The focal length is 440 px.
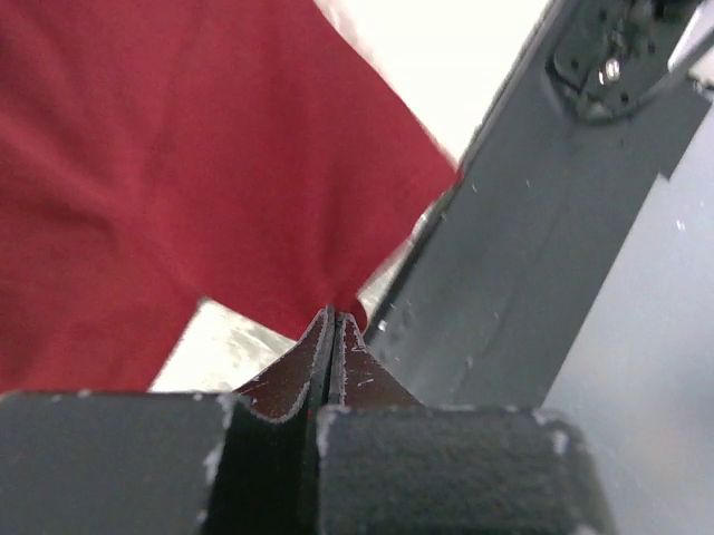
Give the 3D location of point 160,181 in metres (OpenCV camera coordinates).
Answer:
(-0.111, -0.051, 0.247)

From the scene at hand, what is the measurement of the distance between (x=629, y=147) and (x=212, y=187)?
0.272m

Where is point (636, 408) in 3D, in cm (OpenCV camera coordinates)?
(18.7, 9.2, 28.8)

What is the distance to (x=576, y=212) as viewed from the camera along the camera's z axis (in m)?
0.285

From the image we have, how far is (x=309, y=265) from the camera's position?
0.838ft

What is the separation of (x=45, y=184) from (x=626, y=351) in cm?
36.8

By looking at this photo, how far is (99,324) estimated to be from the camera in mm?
244

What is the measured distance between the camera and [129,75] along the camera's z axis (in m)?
0.244

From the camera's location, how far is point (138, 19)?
0.243m

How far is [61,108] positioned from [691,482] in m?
0.453

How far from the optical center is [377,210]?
0.264 meters

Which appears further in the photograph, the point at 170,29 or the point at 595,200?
the point at 595,200

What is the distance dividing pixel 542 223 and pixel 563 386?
0.107 m

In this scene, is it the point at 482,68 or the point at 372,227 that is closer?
the point at 372,227

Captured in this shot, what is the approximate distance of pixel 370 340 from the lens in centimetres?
26.8

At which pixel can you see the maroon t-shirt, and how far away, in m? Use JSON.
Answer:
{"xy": [167, 167], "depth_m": 0.248}

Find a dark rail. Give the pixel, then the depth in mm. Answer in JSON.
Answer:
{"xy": [524, 245], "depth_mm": 281}

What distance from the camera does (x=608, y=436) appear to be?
28.5 centimetres
